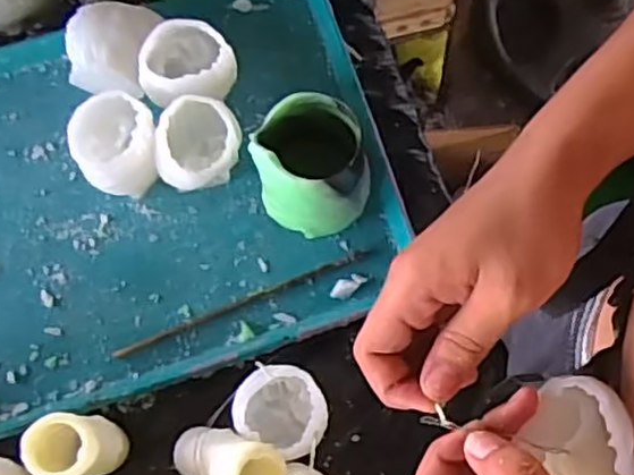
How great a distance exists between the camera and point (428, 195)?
0.67 meters

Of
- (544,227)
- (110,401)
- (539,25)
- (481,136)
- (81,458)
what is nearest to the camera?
(544,227)

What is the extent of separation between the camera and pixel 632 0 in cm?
135.4

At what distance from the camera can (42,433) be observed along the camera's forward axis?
0.54m

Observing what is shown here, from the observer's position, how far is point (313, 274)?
2.120 feet

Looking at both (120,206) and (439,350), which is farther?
(120,206)

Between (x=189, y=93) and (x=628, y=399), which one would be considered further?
(x=189, y=93)

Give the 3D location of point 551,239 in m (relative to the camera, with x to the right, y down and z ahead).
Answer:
(0.108, 0.001, 0.325)

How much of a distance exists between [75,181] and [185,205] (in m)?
0.10

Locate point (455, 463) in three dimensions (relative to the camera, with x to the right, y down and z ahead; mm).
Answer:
(64, 104, 322)

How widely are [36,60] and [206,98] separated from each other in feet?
0.63

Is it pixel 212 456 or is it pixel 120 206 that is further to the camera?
pixel 120 206

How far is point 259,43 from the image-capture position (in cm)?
70.5

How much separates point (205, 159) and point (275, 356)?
0.596 feet

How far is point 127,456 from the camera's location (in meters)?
0.62

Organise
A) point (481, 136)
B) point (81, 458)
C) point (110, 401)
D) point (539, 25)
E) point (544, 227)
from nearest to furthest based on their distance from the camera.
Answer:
point (544, 227)
point (81, 458)
point (110, 401)
point (481, 136)
point (539, 25)

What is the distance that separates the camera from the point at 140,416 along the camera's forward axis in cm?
63.9

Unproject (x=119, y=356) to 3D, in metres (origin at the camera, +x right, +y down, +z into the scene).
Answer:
(-0.170, 0.104, 0.638)

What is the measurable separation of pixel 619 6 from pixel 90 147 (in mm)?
1101

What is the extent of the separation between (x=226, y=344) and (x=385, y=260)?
0.16 m

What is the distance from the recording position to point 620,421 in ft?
1.06

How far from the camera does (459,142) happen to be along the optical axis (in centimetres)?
109.1

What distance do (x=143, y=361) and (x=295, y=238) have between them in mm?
170
